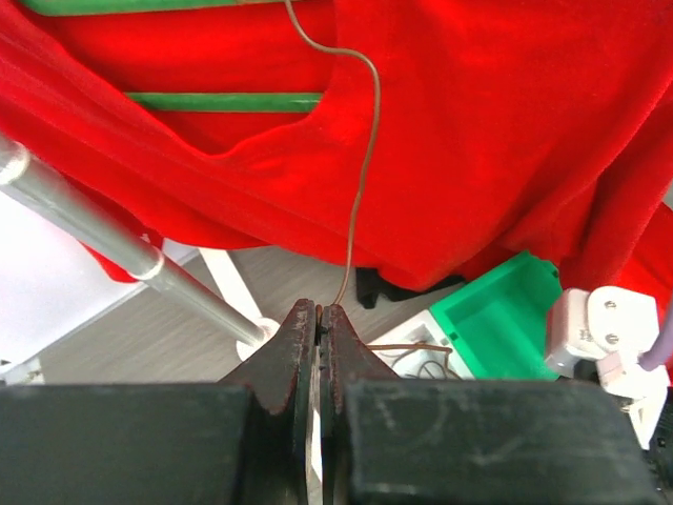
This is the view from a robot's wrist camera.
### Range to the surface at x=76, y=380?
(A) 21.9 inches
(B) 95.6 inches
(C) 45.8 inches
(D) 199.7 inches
A

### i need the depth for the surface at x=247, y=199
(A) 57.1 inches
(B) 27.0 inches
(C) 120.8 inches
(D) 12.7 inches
D

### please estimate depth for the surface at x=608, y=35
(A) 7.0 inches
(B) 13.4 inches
A

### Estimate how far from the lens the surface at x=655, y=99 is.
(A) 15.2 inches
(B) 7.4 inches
B

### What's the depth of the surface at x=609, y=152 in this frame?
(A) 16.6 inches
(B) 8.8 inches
B

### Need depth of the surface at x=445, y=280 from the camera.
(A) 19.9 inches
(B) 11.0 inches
A

